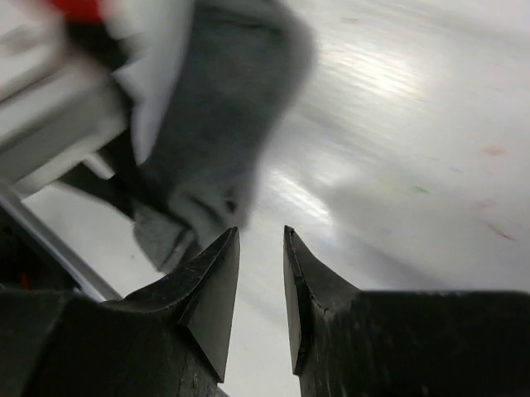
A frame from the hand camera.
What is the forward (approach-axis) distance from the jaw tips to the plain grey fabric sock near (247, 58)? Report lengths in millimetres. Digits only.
127
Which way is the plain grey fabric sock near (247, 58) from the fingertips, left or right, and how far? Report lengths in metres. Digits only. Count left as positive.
+0.012
